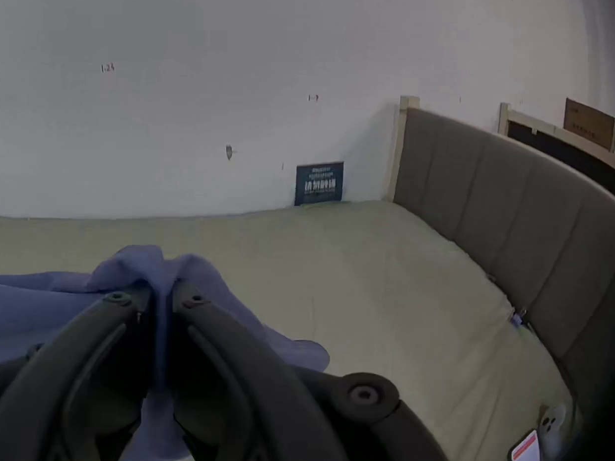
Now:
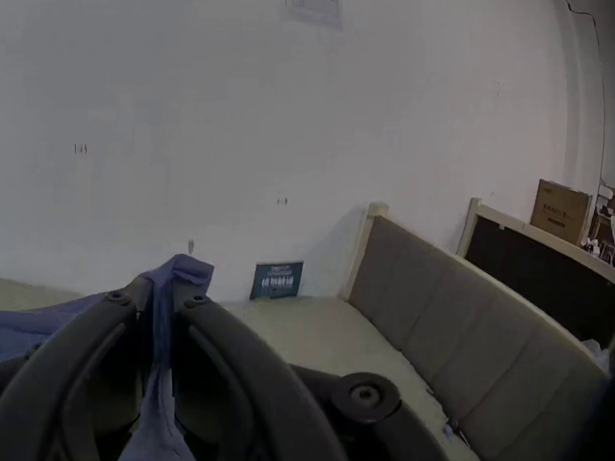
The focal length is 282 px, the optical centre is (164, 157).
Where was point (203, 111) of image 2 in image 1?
[222, 15]
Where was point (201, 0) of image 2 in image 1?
out of view
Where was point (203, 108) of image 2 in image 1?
[222, 12]
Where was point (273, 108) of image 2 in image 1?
[290, 7]
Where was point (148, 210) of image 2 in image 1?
[182, 117]
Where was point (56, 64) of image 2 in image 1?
out of view
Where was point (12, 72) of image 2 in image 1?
[32, 9]
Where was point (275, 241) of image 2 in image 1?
[312, 141]
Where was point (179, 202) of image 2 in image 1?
[212, 106]
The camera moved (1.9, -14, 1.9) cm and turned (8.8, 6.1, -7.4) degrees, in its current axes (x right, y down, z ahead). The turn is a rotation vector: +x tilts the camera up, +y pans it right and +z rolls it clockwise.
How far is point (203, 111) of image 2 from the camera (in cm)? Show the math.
Match in image 1: (222, 15)
Lens distortion: too large to triangulate
Depth by eye ≈ 77.0 cm
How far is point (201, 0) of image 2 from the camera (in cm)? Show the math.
Match in image 1: out of view, so can't triangulate
Depth by eye ≈ 71.8 cm
